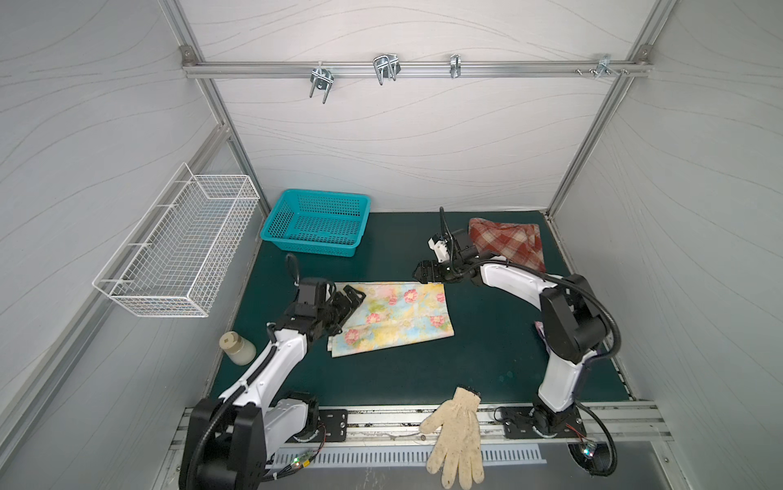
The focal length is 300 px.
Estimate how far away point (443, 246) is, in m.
0.79
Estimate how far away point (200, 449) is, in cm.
38.4
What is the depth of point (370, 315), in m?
0.93
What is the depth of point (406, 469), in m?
0.70
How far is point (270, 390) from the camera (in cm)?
47.2
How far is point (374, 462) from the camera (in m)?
0.71
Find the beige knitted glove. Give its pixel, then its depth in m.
(457, 448), 0.719 m
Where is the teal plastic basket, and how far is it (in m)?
(315, 222), 1.205 m
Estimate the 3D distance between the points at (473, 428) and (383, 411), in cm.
22.9
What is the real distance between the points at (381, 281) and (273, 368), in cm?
53.3
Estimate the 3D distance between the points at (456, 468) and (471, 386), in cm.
18.6
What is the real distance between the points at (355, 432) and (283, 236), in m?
0.72
